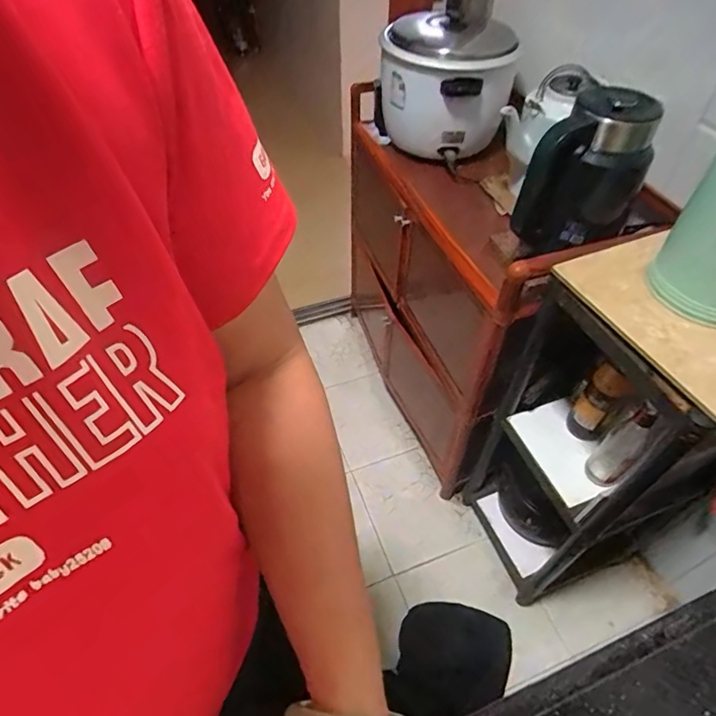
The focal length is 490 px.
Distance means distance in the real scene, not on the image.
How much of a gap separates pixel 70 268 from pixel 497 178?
1101mm

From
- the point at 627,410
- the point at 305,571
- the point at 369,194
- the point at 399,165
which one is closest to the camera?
the point at 305,571

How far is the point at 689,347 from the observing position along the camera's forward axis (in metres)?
0.609

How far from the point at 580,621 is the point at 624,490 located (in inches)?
21.48

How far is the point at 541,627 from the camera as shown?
3.688 ft

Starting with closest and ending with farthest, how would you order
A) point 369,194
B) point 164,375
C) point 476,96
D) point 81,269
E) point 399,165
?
point 81,269, point 164,375, point 476,96, point 399,165, point 369,194

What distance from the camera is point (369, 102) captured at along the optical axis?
3.854ft

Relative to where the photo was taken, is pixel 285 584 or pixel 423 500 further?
pixel 423 500

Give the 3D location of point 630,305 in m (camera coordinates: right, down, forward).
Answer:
(0.372, -0.072, 0.671)

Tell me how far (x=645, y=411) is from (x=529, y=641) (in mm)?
667

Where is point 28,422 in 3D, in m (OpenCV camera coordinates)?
(-0.105, 0.021, 0.157)

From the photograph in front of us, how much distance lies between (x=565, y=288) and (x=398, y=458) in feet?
2.554

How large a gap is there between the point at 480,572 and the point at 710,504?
1.706 ft

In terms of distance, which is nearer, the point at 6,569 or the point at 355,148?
the point at 6,569

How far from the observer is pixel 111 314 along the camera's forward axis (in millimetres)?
169

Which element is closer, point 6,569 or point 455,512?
point 6,569

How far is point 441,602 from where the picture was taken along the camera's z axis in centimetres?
114.0

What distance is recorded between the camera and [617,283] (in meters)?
0.688

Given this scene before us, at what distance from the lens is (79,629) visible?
7.74 inches

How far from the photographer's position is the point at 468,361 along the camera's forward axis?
101.6 cm

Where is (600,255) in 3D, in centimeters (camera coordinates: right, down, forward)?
(34.8, -14.8, 70.6)

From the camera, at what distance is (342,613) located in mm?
277

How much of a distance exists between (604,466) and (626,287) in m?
0.358
